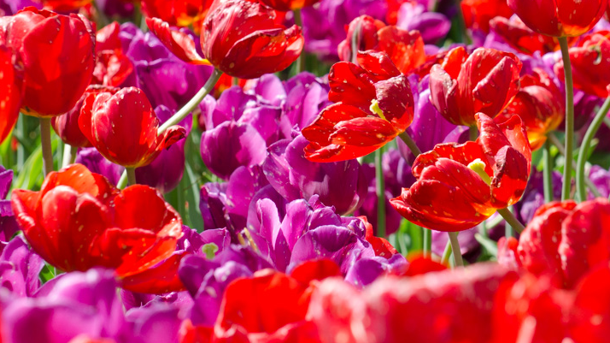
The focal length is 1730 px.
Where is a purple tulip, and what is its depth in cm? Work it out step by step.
Pixel: (314, 238)
Edges: (249, 215), (400, 267)
Apparent size = √((400 − 249)² + (267 − 215)²) = 160 px
Actual size ≈ 7.5 cm
Depth = focal length × actual size ÷ apparent size = 1730 × 7.5 ÷ 160 = 81.1 cm
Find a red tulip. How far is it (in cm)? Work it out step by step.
Pixel: (96, 222)
Edges: (12, 206), (178, 239)
Apparent size = √((178 − 12)² + (239 − 206)²) = 169 px
Actual size ≈ 7.4 cm
Depth = focal length × actual size ÷ apparent size = 1730 × 7.4 ÷ 169 = 75.8 cm
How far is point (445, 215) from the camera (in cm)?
81.5
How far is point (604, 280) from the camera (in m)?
0.614
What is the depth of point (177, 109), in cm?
107.9
